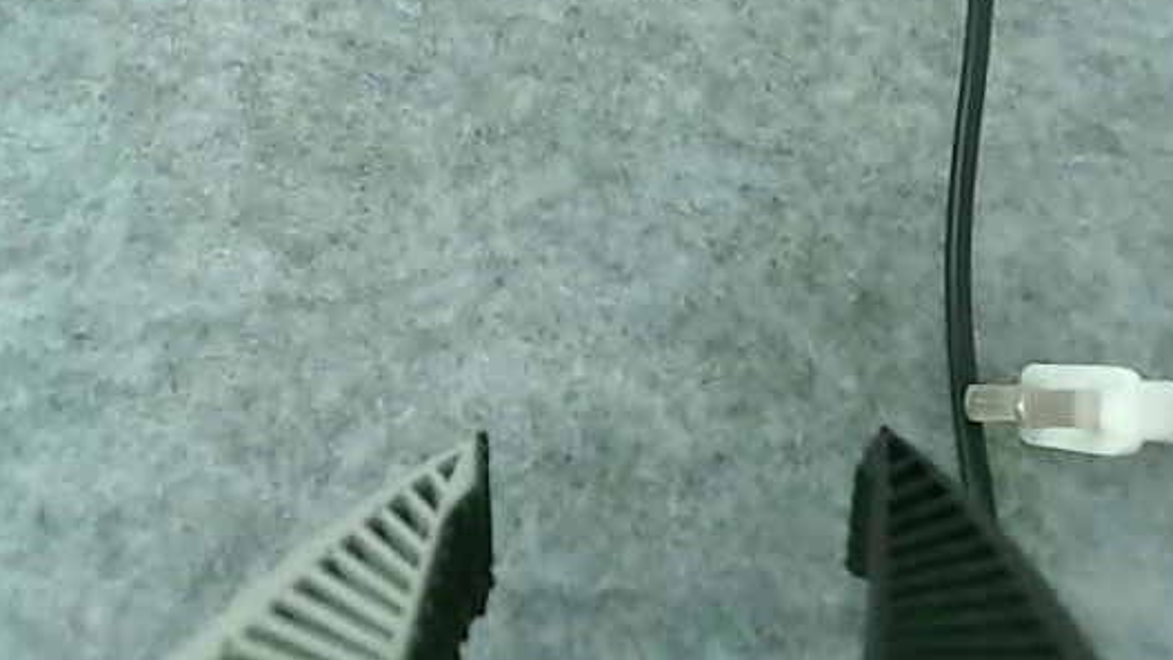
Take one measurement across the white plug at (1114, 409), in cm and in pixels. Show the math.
Actual span ≈ 1.4 cm
Endpoints: (1114, 367), (1114, 454)
Span in pixels = 454 - 367 = 87 px
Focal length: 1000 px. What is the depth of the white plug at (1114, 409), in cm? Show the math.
Depth = focal length * actual span / span in pixels = 1000 * 1.4 / 87 = 16.1 cm
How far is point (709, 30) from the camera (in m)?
0.220
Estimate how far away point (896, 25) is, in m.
0.226
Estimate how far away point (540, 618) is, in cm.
16.1
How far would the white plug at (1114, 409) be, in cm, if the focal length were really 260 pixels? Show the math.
Depth = focal length * actual span / span in pixels = 260 * 1.4 / 87 = 4.2 cm
